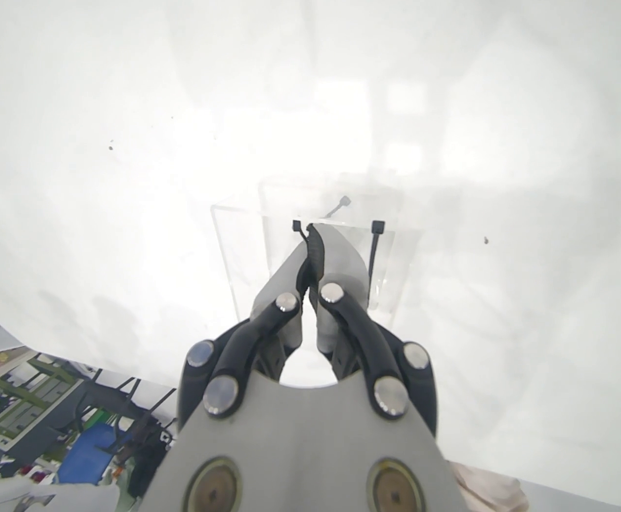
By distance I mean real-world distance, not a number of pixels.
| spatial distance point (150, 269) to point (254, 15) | 22 centimeters |
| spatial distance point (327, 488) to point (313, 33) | 14 centimeters |
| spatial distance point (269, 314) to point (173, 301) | 21 centimeters |
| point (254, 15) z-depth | 8 centimeters |
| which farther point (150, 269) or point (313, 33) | point (150, 269) |
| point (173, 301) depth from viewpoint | 24 centimeters |
